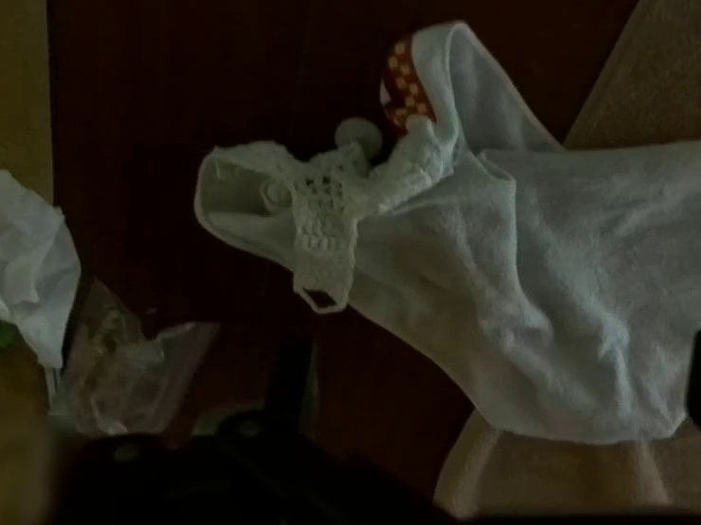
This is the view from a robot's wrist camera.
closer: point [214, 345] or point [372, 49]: point [372, 49]
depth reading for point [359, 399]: 66 centimetres
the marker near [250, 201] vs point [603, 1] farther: can't see any marker
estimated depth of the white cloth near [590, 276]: 53 centimetres
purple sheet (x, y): not visible
